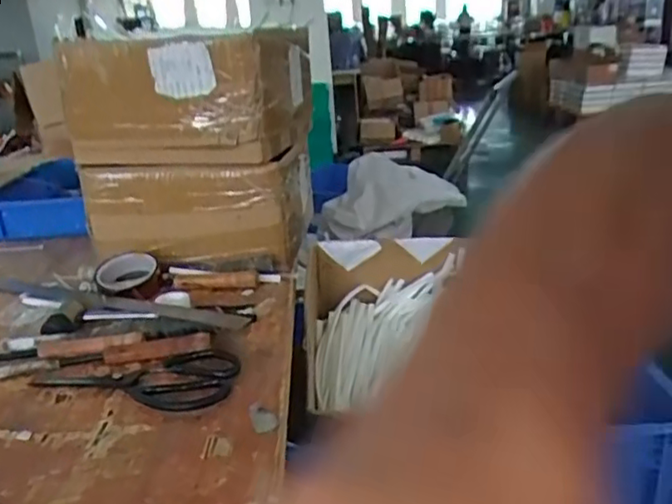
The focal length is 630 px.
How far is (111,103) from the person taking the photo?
1026 millimetres

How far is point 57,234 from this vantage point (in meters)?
1.369

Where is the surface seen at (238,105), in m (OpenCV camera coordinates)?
(-0.155, -0.233, 1.003)

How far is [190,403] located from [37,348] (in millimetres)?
269

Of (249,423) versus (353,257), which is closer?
(249,423)

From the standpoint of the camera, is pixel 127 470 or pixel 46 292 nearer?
pixel 127 470

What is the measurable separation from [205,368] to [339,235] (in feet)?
6.837

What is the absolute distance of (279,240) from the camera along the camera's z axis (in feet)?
3.569

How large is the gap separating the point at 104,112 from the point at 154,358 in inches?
18.84

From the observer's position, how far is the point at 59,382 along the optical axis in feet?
2.401

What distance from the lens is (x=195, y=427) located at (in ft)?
2.039

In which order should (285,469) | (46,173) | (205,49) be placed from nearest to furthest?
1. (285,469)
2. (205,49)
3. (46,173)

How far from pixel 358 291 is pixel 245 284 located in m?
0.224

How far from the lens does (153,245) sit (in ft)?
3.643

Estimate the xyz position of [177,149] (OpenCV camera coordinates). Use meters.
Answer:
(-0.268, -0.174, 1.070)

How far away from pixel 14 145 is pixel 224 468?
157.1 centimetres

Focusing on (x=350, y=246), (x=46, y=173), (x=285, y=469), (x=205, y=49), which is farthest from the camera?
(x=46, y=173)

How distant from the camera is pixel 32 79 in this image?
5.820 feet

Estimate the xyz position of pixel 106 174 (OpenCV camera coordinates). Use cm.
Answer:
(-38.1, -12.9, 104.8)

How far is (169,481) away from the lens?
547 mm

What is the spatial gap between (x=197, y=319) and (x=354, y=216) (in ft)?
7.164

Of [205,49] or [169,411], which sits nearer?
[169,411]

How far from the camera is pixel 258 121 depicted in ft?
3.258
